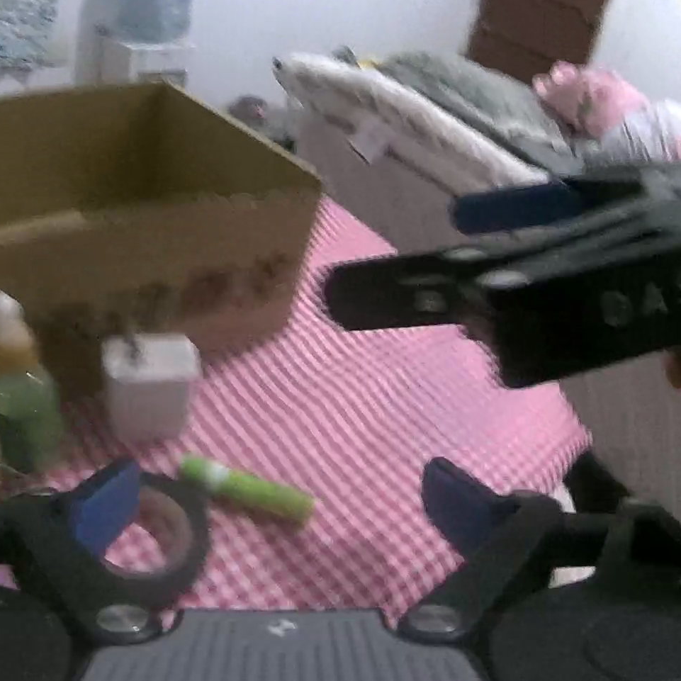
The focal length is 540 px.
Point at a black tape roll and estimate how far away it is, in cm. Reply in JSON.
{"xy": [160, 532], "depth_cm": 22.6}
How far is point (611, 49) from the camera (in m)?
2.041
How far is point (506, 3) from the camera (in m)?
2.349
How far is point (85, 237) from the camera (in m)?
0.216
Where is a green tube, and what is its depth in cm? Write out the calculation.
Location: (249, 485)
Edge pixels: (178, 469), (312, 514)
Apparent size = sqrt((312 - 178)^2 + (514 - 469)^2) = 141 px
Real size: about 6.7 cm
Depth = focal length * real size / apparent size = 540 * 6.7 / 141 = 25.7 cm
